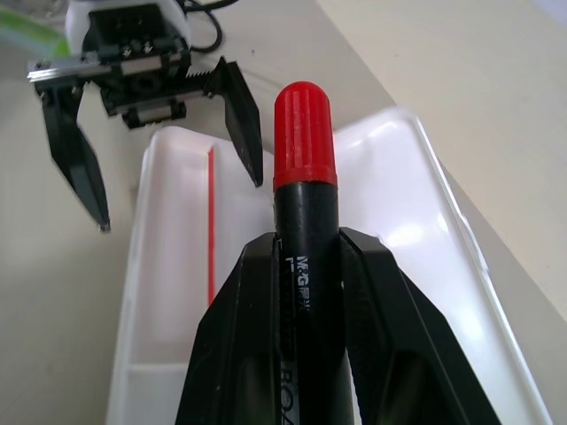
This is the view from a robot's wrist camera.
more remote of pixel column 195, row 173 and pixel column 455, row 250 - Pixel column 195, row 173.
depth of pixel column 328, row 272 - 8.8 cm.
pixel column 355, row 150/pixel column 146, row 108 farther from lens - Pixel column 355, row 150.
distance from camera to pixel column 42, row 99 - 16.9 cm.
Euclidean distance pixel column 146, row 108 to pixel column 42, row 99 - 5.0 cm.
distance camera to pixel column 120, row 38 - 16.8 cm.
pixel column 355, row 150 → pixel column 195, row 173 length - 11.1 cm.
